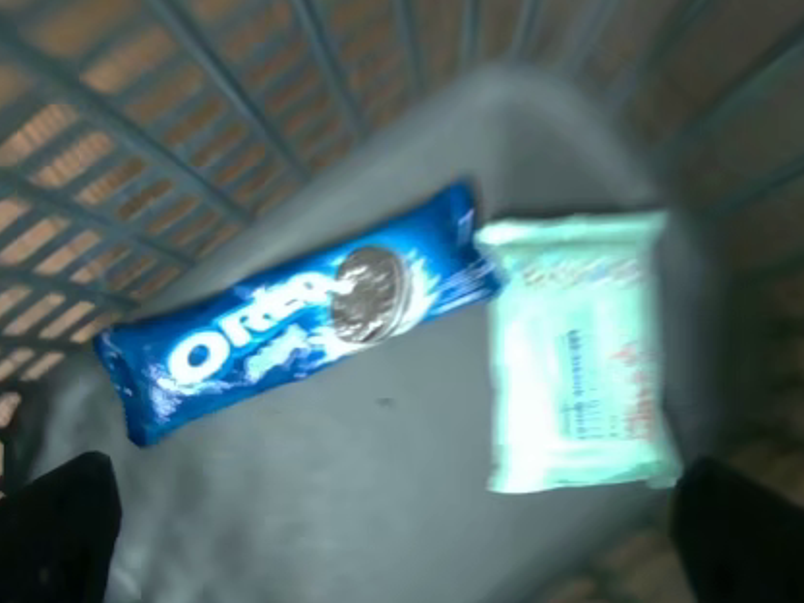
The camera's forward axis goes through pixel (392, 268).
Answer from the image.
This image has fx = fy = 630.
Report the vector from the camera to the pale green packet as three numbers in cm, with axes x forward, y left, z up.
(28.7, -8.7, -7.6)
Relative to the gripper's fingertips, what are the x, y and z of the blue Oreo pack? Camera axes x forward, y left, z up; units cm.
(21.2, 9.3, -1.0)
